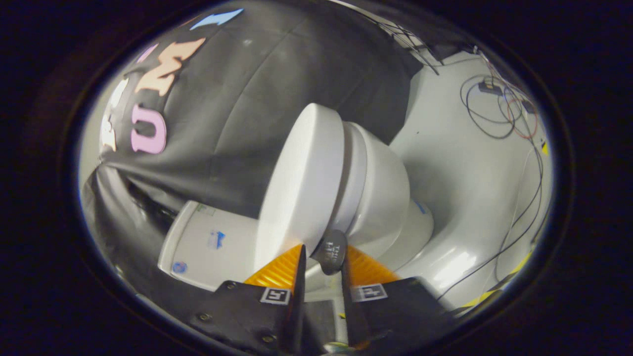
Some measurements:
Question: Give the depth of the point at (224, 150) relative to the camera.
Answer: Approx. 62.9 cm

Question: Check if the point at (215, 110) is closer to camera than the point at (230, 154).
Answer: Yes

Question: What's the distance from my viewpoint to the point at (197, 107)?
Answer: Approx. 47.2 cm

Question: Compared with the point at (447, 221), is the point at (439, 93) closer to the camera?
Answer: No

